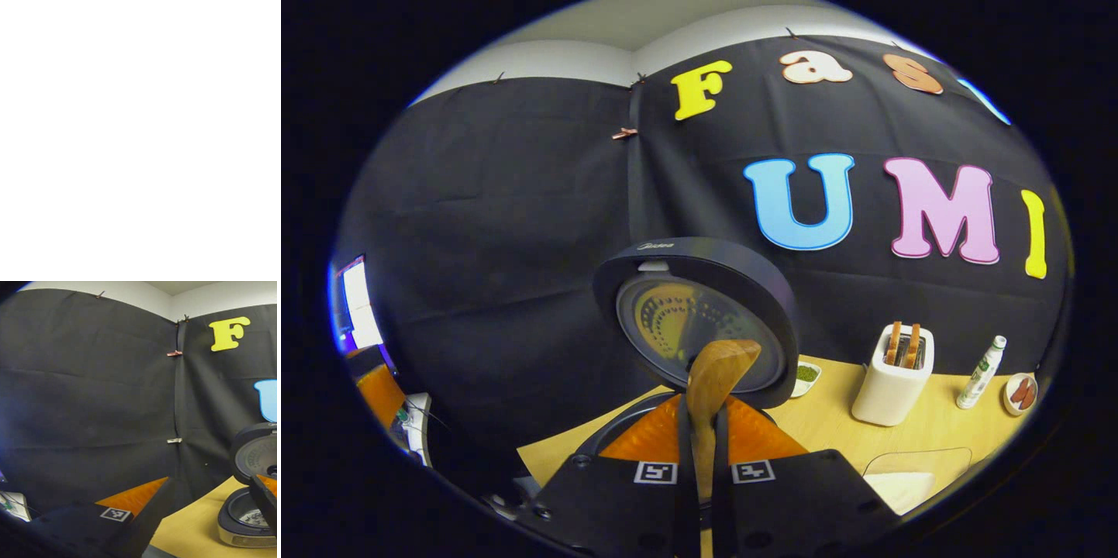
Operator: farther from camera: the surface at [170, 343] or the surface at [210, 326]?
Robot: The surface at [170, 343]
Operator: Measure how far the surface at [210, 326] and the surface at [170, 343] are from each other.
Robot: 0.321m
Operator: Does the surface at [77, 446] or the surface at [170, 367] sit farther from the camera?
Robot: The surface at [170, 367]
